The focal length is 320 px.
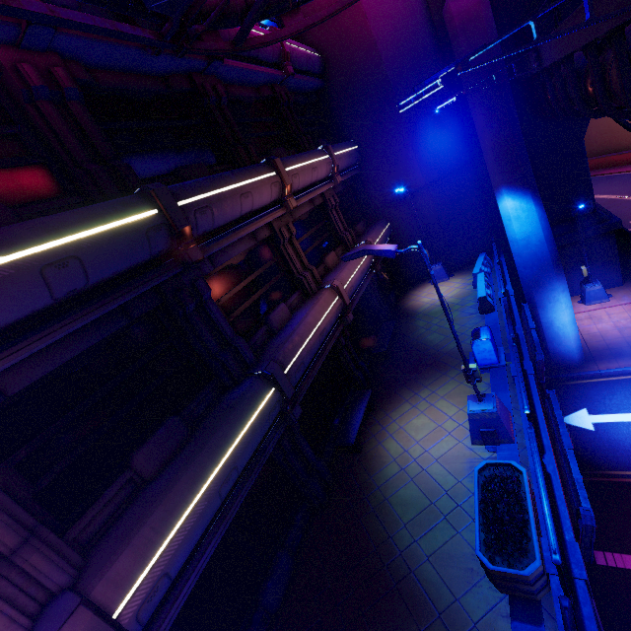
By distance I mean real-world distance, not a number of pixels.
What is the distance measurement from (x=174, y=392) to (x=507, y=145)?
52.8ft

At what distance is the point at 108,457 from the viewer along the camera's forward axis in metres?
5.74

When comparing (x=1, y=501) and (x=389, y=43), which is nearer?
(x=1, y=501)

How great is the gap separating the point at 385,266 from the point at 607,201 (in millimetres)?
23585

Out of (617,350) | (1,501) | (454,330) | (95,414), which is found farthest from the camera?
(617,350)

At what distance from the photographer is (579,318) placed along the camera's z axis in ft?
55.9

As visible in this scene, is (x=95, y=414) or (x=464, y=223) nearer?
(x=95, y=414)

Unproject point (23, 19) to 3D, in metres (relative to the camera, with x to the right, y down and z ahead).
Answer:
(-4.60, -4.66, 4.96)

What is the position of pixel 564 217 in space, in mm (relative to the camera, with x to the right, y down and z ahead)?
(13747, -5417, 17422)

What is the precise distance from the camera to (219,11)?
23.5ft

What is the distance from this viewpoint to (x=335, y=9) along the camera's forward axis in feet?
31.6

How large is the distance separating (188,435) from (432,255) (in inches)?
650

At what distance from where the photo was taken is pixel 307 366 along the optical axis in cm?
937

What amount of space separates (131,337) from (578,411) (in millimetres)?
16241

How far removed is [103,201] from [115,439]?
461 cm

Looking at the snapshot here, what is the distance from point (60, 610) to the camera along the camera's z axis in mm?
4102

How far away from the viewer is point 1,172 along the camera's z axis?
545cm

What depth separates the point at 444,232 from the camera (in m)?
18.6

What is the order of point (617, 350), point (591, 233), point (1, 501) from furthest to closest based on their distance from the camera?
1. point (591, 233)
2. point (617, 350)
3. point (1, 501)

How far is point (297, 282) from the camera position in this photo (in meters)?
11.6

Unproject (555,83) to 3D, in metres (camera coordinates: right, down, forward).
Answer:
(8.20, -7.93, 10.77)

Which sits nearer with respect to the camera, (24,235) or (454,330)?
(24,235)

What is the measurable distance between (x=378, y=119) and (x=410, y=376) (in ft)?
44.9
